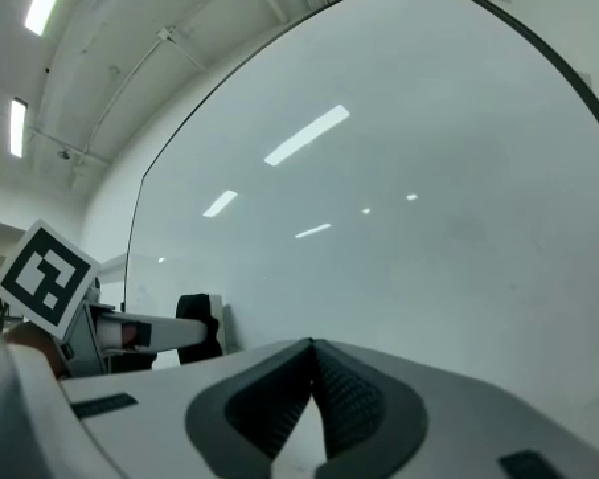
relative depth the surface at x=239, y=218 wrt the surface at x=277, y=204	4 centimeters
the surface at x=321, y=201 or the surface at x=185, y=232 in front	The surface at x=321, y=201
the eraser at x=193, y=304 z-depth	19 centimeters
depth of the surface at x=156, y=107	169 centimeters
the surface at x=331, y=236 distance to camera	16 centimeters
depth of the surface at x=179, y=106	135 centimeters
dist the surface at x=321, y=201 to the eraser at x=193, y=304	17 centimeters
